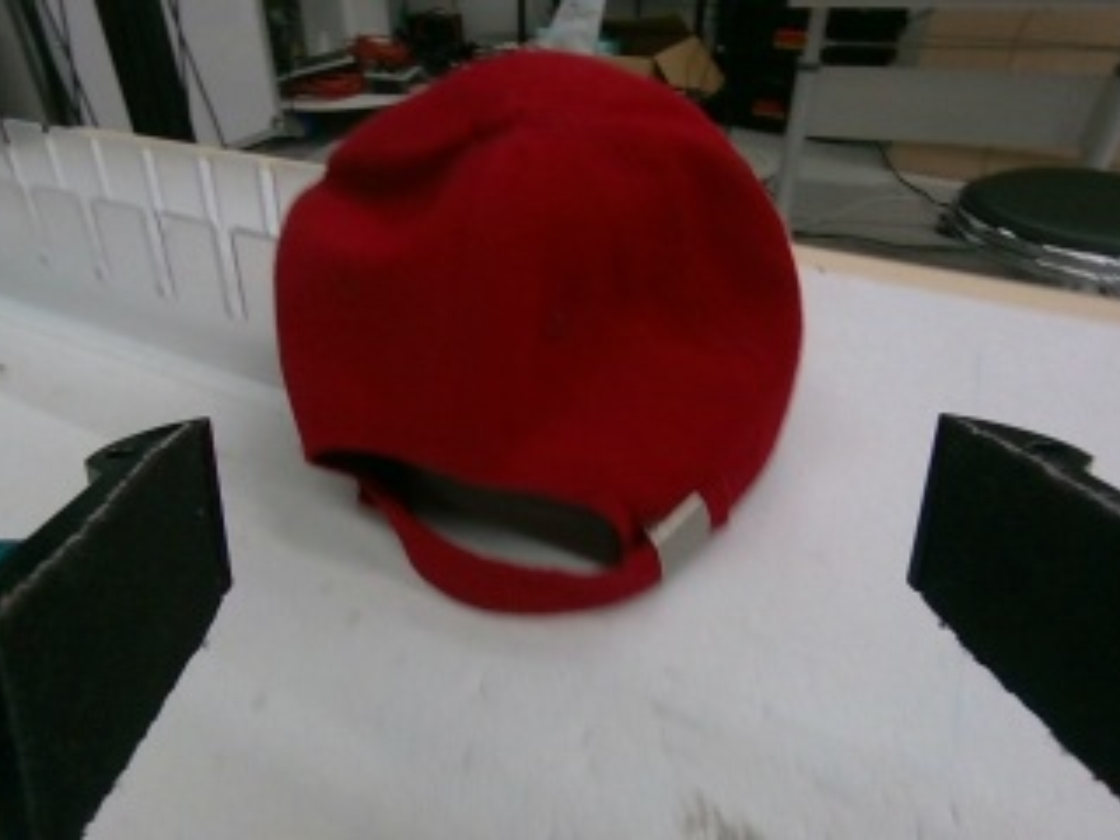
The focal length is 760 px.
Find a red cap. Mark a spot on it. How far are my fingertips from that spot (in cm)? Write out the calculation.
Where the fingertips would meet: pixel (546, 477), depth ≈ 11.2 cm
Red cap: pixel (540, 299), depth ≈ 19.5 cm
Ahead = object depth − fingertip depth = 19.5 − 11.2 = 8.3 cm
Right of the fingertips ≈ 0.5 cm
Down from the fingertips ≈ -4.0 cm
Total distance = √(ahead² + right² + down²) = √(8.3² + 0.5² + (-4.0)²) = 9.2 cm
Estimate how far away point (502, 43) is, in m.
3.15
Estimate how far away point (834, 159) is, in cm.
237.8
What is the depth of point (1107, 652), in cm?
6.9
